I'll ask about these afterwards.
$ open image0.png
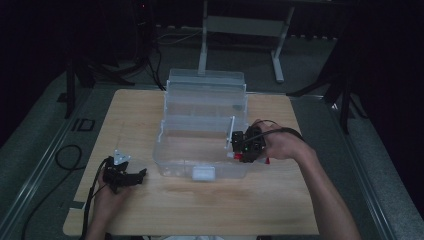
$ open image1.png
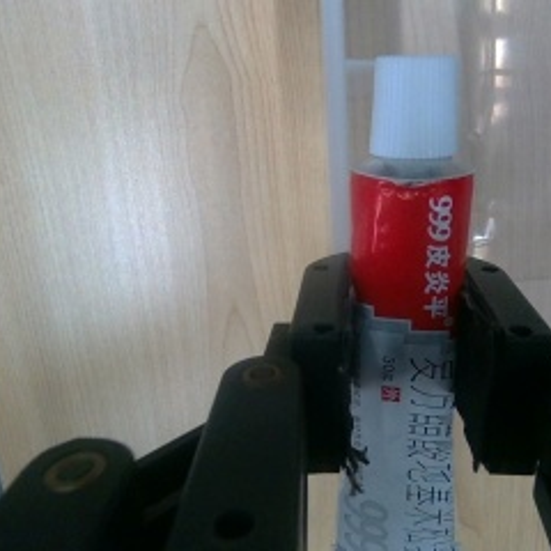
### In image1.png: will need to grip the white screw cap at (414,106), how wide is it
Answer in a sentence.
Measured across, the white screw cap at (414,106) comes to 0.014 metres.

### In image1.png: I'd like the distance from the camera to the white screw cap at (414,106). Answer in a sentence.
Along the camera's viewing axis, the white screw cap at (414,106) is 0.083 metres out.

